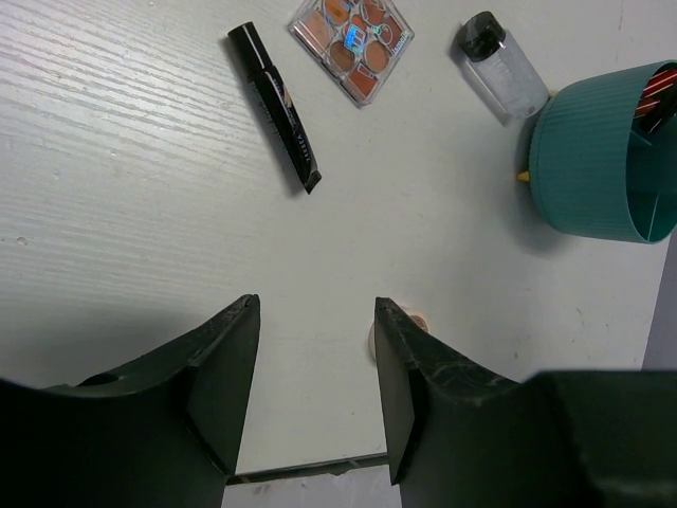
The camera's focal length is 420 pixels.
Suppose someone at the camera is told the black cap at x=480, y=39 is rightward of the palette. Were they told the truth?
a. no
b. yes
b
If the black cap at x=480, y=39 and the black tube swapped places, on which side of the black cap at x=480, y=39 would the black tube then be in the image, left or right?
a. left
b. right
b
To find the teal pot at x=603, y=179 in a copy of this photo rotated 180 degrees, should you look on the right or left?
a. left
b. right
a
